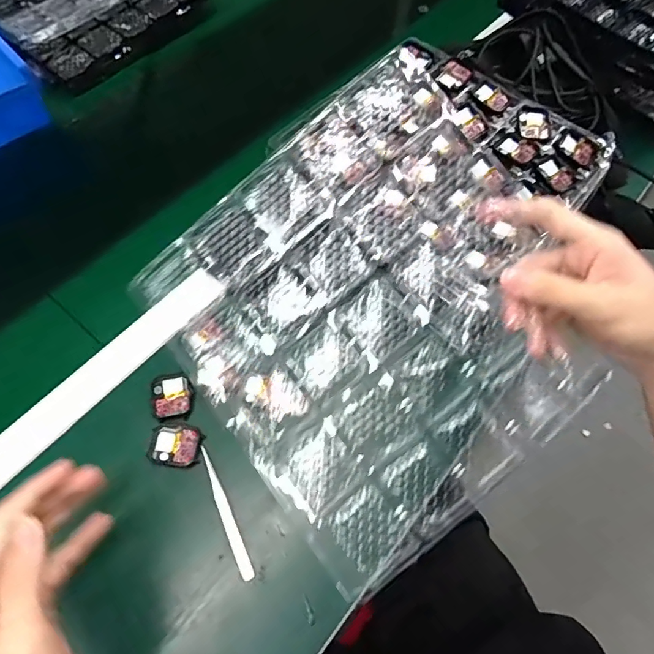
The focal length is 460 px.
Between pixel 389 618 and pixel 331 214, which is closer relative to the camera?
pixel 331 214

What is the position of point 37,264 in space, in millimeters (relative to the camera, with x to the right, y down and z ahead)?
(-525, -113, 834)

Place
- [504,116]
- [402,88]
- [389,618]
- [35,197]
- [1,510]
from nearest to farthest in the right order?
[1,510] → [402,88] → [389,618] → [504,116] → [35,197]

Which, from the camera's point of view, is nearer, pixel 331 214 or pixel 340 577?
pixel 340 577

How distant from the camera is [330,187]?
342 millimetres

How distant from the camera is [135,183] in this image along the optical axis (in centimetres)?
84.9

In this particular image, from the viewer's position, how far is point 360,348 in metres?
0.337

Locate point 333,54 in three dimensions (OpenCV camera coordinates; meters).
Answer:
(0.017, -0.715, 1.206)

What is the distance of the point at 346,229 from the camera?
13.43 inches

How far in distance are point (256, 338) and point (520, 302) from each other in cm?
19.5

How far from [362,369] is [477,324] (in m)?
0.088

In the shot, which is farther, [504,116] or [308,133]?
[504,116]

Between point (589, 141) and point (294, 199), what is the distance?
363 mm

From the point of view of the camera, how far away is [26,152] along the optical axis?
0.757 m

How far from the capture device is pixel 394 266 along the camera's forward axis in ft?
1.113

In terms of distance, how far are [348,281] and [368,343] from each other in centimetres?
4.8

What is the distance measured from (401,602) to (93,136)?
83.7 cm

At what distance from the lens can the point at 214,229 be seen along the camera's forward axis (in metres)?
0.352

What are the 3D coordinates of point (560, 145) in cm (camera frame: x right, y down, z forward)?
(25.2, -19.6, 49.6)

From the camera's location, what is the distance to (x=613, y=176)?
20.91 inches

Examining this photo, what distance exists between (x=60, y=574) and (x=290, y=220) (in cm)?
30.2

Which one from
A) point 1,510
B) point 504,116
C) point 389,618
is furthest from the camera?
point 504,116

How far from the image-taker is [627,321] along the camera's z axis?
305 mm
